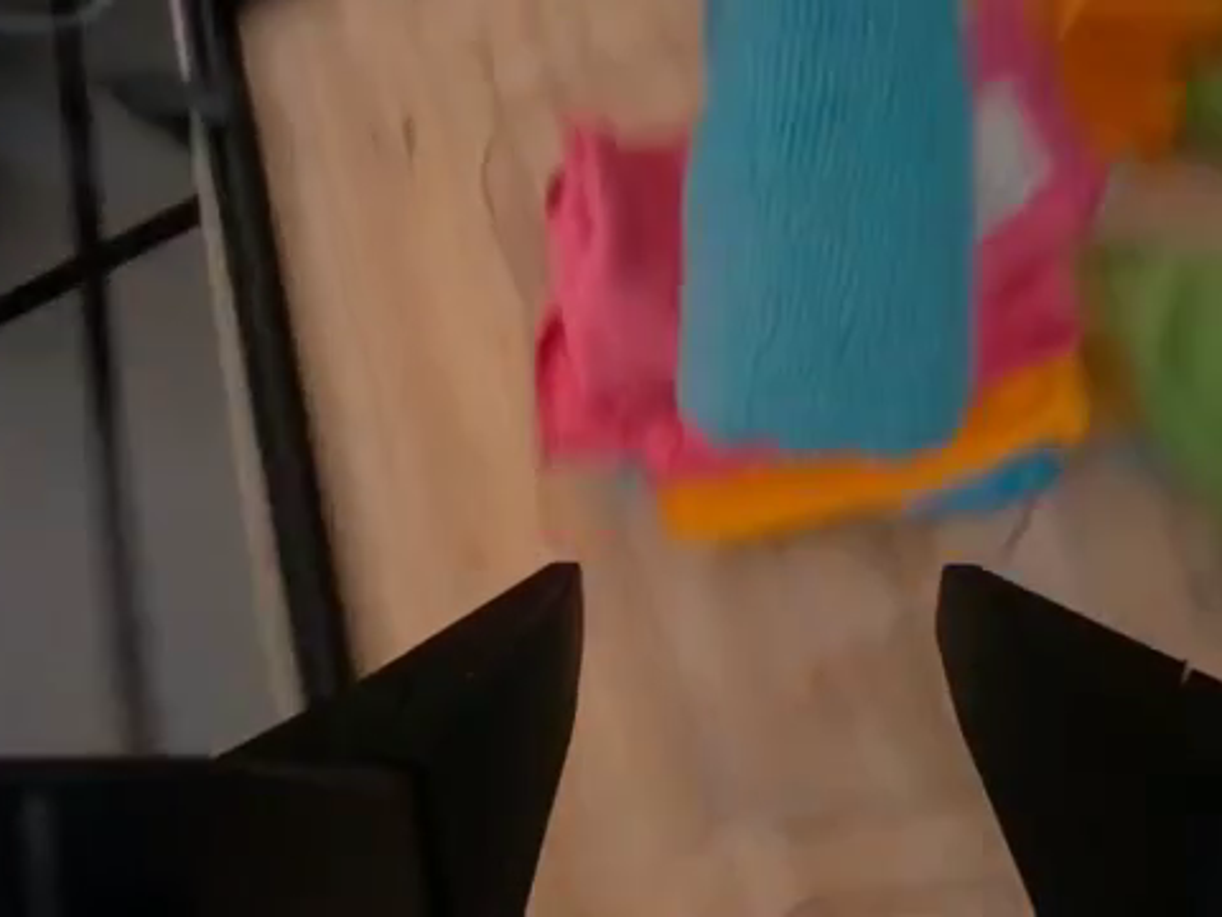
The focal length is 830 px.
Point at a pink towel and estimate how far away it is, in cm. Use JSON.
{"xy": [609, 419], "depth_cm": 24.7}
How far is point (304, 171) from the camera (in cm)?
41.1
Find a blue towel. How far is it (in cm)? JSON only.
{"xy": [869, 105], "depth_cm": 14.6}
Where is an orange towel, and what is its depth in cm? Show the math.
Position in the image: (762, 500)
Opposite edges: (670, 531), (1084, 399)
Size in pixels = √((1084 − 670)² + (531 − 399)²) = 435 px
True size ≈ 13.7 cm
Distance = focal length × true size / size in pixels = 830 × 13.7 / 435 = 26.1 cm
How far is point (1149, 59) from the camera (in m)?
0.269
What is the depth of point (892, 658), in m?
0.289
